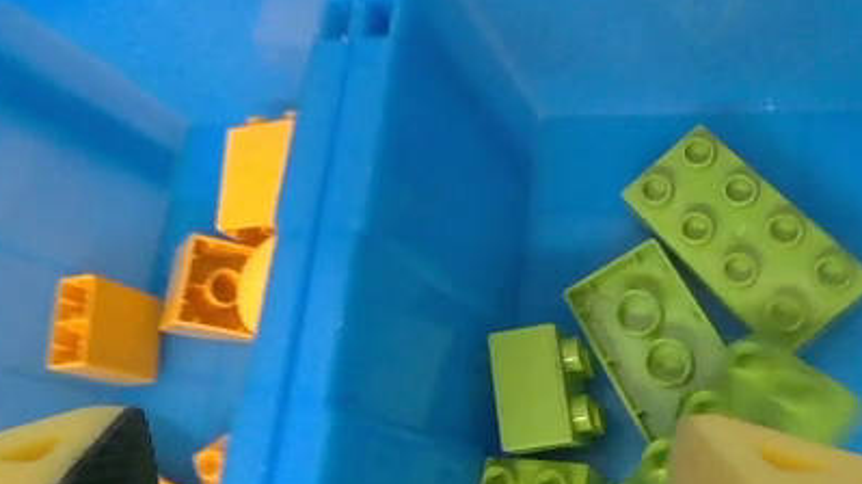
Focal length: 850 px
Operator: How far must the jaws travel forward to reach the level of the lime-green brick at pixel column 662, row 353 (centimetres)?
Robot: roughly 11.8 centimeters
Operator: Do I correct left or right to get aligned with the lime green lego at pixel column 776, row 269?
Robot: right
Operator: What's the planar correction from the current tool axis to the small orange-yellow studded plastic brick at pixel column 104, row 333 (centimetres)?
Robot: left 10.4 centimeters, then down 11.7 centimeters
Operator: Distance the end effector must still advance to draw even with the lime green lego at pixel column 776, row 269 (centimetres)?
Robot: roughly 12.1 centimeters
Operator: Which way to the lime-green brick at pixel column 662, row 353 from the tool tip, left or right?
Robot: right
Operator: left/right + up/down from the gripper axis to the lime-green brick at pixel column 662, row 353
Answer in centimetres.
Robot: right 7.2 centimeters, then down 8.5 centimeters
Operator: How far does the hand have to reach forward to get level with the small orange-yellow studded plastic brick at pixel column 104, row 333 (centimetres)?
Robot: roughly 16.4 centimeters
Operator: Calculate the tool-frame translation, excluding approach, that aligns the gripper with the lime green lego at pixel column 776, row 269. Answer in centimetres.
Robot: right 10.0 centimeters, then down 5.9 centimeters
